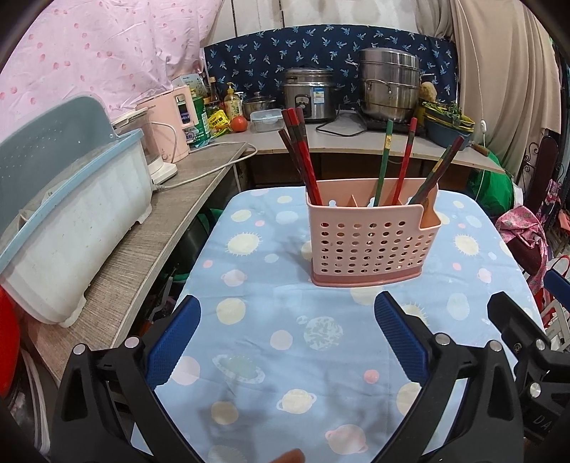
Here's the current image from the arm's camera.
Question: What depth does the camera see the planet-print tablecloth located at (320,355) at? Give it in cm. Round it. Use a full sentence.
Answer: The planet-print tablecloth located at (320,355) lies at roughly 24 cm from the camera.

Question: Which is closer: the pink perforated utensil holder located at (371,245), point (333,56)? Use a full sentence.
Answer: Comparing how far the pink perforated utensil holder located at (371,245) and point (333,56) are from the camera, the nearer is the pink perforated utensil holder located at (371,245).

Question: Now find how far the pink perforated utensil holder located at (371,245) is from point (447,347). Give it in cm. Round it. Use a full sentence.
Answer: Going straight from point (447,347) to the pink perforated utensil holder located at (371,245) covers 21 cm.

